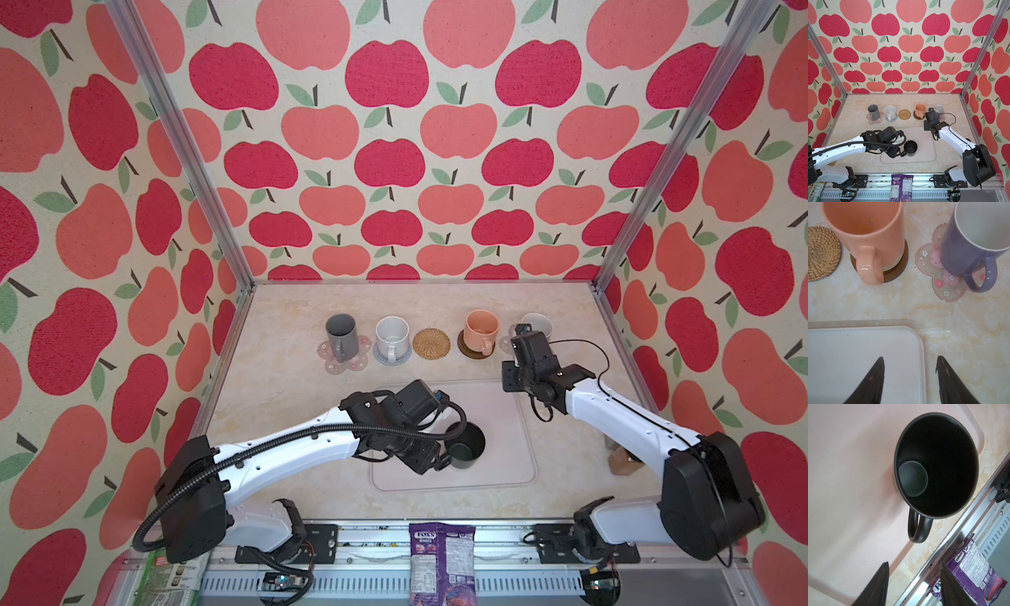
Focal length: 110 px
In the left-right direction, how far is the pale tray seen at (824, 473) from the fingers? Roughly is fine. Write numbers in words.
Answer: left: thirteen centimetres
Moving forward 20 centimetres along where it's aimed, does the hand stay short of the pale tray seen at (824, 473)?
Answer: no
how far is the pale tray seen at (824, 473) off the gripper line vertically in the hand cam
Roughly is fine. Write numbers in words.
Answer: up: five centimetres
